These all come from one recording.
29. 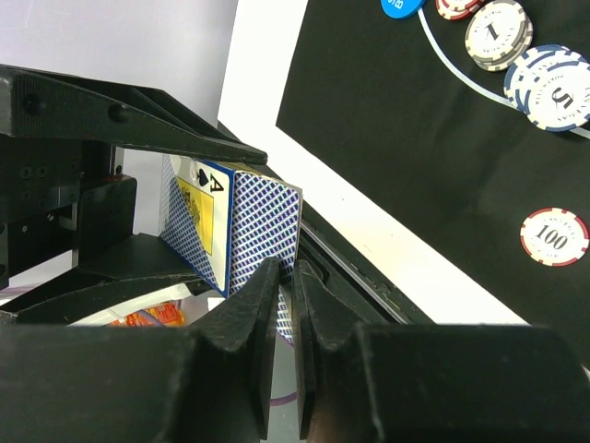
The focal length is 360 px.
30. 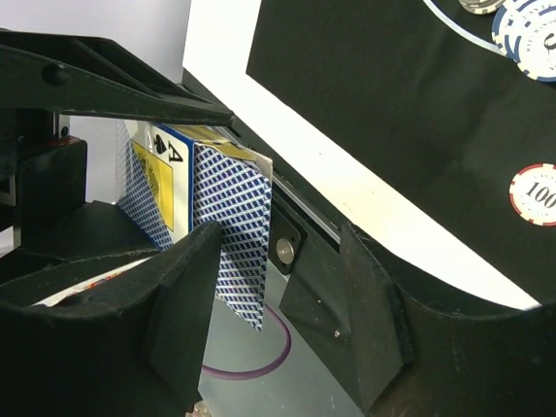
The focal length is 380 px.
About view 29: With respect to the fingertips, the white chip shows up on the right side of the frame.
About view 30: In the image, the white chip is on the right.
